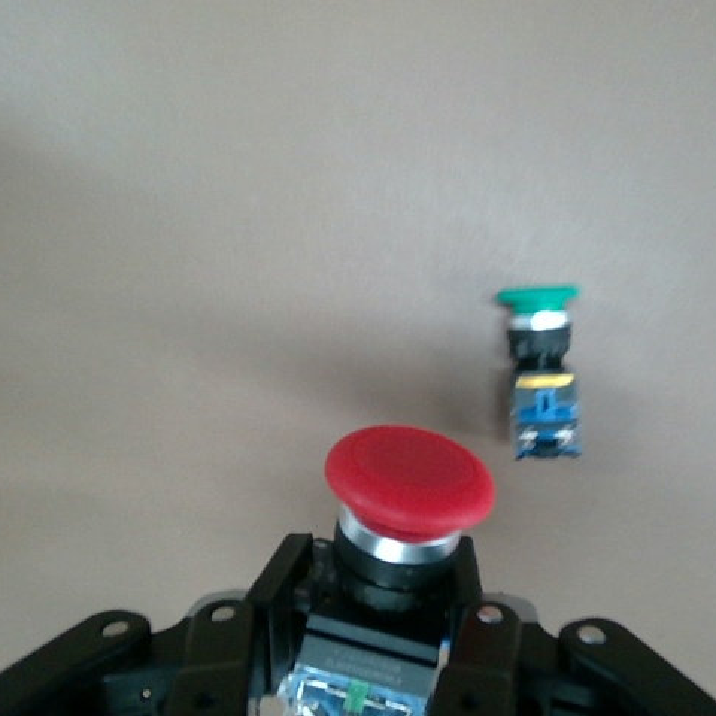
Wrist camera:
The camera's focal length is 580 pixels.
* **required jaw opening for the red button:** 39 mm
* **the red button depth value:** 126 mm
